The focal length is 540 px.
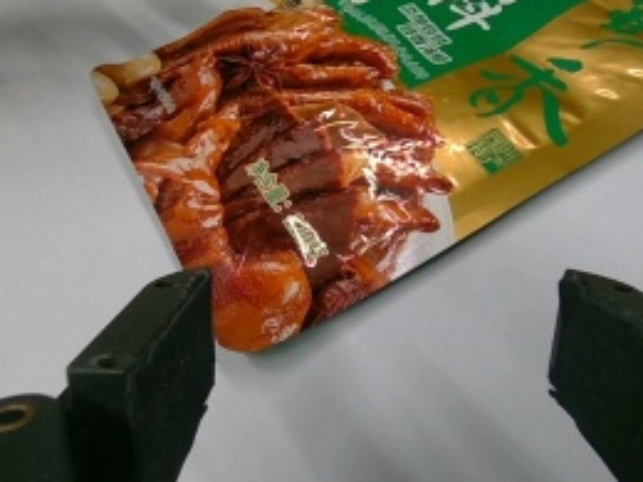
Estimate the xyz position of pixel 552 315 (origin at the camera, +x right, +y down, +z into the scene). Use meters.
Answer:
(0.061, 0.020, 0.139)

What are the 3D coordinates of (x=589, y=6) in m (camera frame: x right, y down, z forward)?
(0.099, -0.087, 0.199)

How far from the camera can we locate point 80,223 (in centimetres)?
19.9

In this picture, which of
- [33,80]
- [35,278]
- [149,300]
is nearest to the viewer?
[149,300]

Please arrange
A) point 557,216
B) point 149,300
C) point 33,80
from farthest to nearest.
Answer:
point 33,80, point 557,216, point 149,300

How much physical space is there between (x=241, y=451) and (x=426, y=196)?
90mm

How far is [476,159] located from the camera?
17.0 cm

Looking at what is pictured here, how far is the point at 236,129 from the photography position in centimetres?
19.1

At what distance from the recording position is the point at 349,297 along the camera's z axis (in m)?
0.149

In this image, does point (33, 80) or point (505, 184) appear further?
point (33, 80)

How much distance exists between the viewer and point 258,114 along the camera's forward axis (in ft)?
0.629

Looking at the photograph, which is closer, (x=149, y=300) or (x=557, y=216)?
(x=149, y=300)

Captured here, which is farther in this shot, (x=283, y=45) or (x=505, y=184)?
(x=283, y=45)

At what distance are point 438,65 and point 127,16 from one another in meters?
0.179

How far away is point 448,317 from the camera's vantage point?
0.146 metres

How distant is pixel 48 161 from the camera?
0.740 feet

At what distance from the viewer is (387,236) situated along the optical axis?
0.521 ft

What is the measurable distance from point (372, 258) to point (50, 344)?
104mm

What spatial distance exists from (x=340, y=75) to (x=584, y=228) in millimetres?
99

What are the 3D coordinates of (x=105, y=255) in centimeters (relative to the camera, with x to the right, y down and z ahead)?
(-7.4, 0.5, 18.6)

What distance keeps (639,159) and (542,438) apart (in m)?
0.093

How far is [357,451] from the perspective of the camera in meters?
0.129
